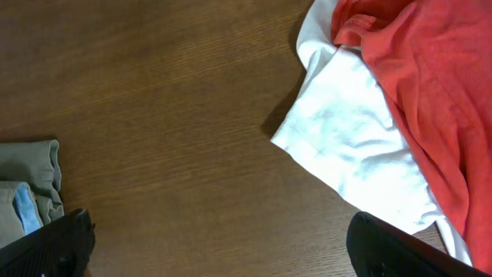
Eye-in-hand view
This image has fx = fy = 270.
I need to line up with the white garment @ (337, 133). How far sideways?
[1] right by 0.100 metres [2] left by 0.100 metres
[1]
How far across, left or right, is the cloth @ (426, 40) from the jaws?
[1] right by 0.157 metres [2] left by 0.157 metres
[1]
In the end effector frame, what up/down move lines me up with the cloth @ (426, 40)?
[1] up by 0.043 metres [2] down by 0.043 metres
[1]
Along the line the hand is pointing, how far ahead of the fingertips does the cloth @ (426, 40) lie?
[1] 0.278 metres [2] 0.145 metres
[2]
How far must you still advance to be level with the white garment @ (337, 133)?
[1] 0.087 metres [2] 0.352 metres [3] 0.221 metres [4] 0.139 metres
[4]
